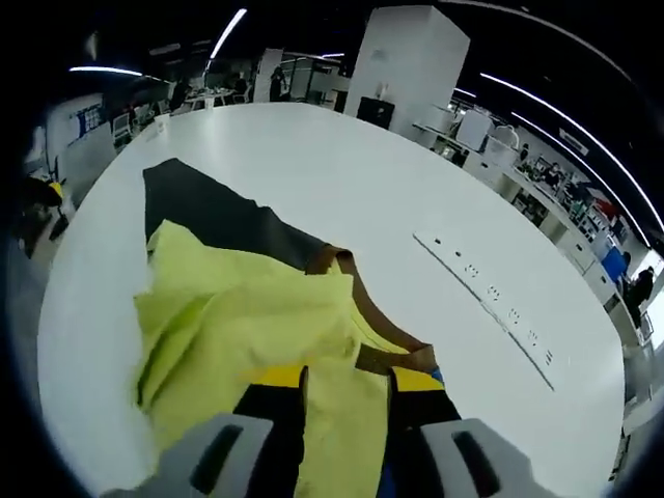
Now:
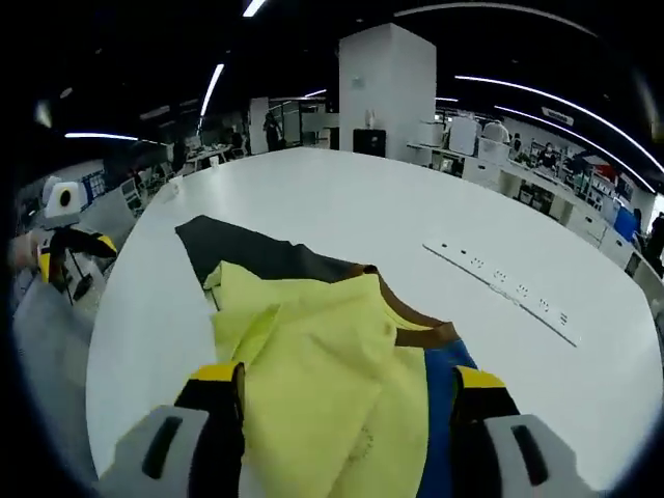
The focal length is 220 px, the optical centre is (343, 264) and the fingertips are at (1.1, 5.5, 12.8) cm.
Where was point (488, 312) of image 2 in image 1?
[474, 336]
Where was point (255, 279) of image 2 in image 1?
[198, 249]
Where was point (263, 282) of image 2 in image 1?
[205, 254]
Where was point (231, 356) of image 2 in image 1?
[151, 353]
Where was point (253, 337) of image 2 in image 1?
[176, 334]
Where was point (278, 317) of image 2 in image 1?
[209, 311]
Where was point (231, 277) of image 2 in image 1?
[170, 244]
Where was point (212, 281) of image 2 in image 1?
[155, 242]
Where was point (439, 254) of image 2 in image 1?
[430, 251]
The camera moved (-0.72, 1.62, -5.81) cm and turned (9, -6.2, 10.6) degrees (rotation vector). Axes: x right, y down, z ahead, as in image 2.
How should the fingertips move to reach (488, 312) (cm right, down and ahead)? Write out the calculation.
Same point in image 1: (474, 336)
Lens distortion: significant, but it mostly cancels in the depth
With the camera's turn undone = (474, 336) rotated by (-9, 6.2, -10.6) degrees = (535, 352)
Disparity in x = 535 - 488 = 47 px
Pixels from centre = 535 - 343 = 192 px
Depth = (focal length * move right - pixels from centre * move ahead) / disparity = (220 * (-0.72) - 192 * (-5.81)) / 47 = (-158.4 - (-1115.52)) / 47 = 957.12 / 47 = 20.4 cm
Right of the camera ~ 16.2 cm
Down from the camera ~ 5.4 cm
From the fingertips = (right, down, depth) - fingertips = (16.2, 5.4, 20.4) - (1.1, 5.5, 12.8) = (15.1, -0.1, 7.6) cm
Between the fingers? no
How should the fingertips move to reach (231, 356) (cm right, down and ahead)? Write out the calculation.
Same point in image 1: (151, 353)
Lens distortion: too large to triangulate
Depth ~ 14.5 cm
Right of the camera ~ -8.8 cm
Down from the camera ~ 7.2 cm
From the fingertips = (right, down, depth) - fingertips = (-8.8, 7.2, 14.5) - (1.1, 5.5, 12.8) = (-9.9, 1.7, 1.7) cm
Between the fingers? no
